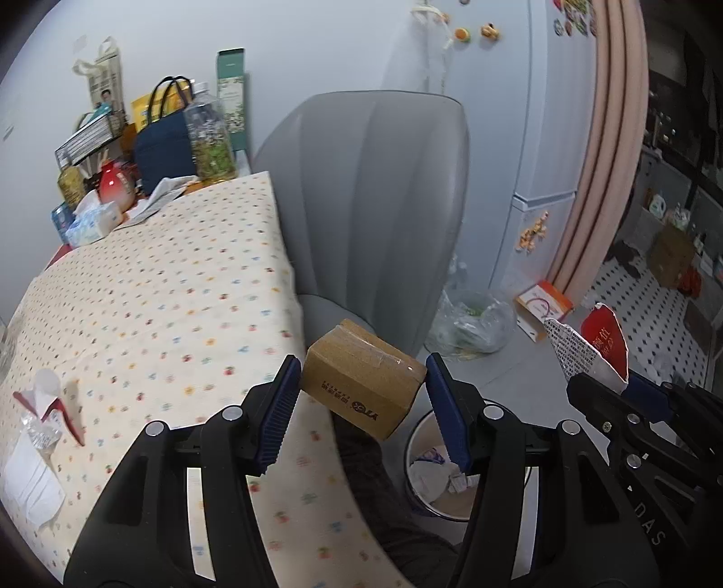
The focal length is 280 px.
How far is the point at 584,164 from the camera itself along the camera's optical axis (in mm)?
775

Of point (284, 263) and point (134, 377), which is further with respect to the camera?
point (284, 263)

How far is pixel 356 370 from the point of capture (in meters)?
0.103

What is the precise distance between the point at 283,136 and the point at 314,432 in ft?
1.859

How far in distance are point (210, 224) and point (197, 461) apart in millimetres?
379

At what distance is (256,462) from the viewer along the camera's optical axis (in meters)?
0.062

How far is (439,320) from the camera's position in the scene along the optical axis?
37.37 inches

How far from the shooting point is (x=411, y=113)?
381 mm

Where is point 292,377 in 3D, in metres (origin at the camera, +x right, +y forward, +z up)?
(-0.028, 0.107, -0.036)

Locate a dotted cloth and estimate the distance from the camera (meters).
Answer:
(171, 289), 0.256 meters

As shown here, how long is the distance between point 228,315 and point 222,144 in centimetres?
43.3

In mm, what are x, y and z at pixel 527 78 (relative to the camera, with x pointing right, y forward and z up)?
(477, 512, 604)

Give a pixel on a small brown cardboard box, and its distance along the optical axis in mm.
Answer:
[362,378], 101 mm

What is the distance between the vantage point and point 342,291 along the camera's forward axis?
63.3 centimetres

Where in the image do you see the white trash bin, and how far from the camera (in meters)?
(417, 436), 0.460 meters

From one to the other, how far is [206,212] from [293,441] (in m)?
0.392

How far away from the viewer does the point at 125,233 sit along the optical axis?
0.383 m

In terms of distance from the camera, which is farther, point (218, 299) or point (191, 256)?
point (191, 256)

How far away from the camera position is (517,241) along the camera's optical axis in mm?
843

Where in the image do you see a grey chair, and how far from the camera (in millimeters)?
(374, 203), 476 millimeters

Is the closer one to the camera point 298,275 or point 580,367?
point 580,367
